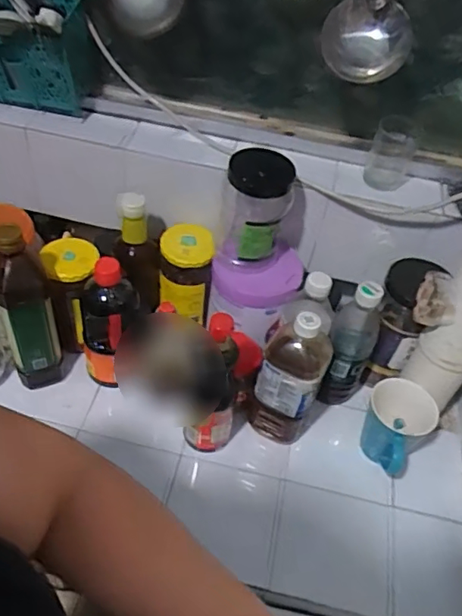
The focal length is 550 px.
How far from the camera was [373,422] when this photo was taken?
0.76m

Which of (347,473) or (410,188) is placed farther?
(347,473)

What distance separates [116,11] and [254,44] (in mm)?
183

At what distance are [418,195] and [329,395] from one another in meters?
0.32

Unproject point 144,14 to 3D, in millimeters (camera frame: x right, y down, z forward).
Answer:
(-106, -356, 681)

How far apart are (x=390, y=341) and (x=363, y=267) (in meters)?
0.12

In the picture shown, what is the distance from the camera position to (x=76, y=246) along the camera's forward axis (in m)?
0.79

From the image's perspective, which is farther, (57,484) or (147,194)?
(147,194)

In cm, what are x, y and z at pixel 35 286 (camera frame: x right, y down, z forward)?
(-24.7, -2.8, 68.4)

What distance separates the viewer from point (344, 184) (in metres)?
0.79

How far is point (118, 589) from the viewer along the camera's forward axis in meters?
0.36

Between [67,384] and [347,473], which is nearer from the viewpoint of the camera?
[67,384]

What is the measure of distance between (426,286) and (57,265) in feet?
1.60

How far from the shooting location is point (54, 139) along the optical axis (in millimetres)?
793

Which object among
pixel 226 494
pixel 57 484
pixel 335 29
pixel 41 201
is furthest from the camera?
pixel 41 201

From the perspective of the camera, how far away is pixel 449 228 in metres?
0.76

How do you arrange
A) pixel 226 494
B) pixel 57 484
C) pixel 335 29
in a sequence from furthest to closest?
1. pixel 226 494
2. pixel 335 29
3. pixel 57 484

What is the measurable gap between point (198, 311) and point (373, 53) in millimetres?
431

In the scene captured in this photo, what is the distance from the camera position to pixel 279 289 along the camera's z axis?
2.497 feet

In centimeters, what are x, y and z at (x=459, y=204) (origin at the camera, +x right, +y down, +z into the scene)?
(29.4, -13.2, 72.8)

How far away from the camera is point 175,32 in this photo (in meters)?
0.70

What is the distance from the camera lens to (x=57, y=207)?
88.4 cm

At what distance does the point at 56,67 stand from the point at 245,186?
0.973 feet
